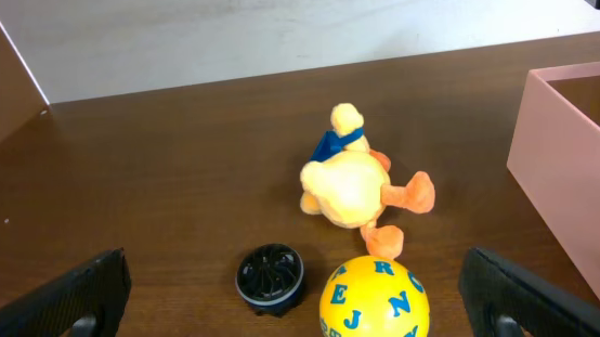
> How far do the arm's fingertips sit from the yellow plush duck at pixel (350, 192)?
I'd put it at 0.195 m.
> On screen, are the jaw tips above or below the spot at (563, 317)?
In the image, the jaw tips are above the spot at (563, 317).
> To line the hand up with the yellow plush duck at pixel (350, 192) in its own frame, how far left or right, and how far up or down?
It's 0.043 m right and 0.089 m down.
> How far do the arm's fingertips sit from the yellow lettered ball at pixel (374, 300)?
I'd put it at 0.134 m.
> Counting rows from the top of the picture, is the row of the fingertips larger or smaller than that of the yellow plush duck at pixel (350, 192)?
The row number is larger for the fingertips.
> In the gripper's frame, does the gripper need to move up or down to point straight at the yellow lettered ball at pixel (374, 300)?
It's down in the gripper's frame.
